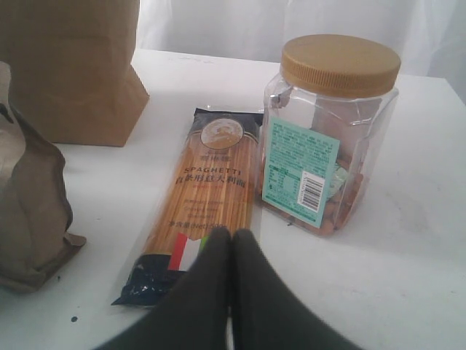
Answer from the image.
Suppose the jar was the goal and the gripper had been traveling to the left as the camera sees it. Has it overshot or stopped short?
overshot
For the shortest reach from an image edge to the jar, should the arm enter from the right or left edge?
right
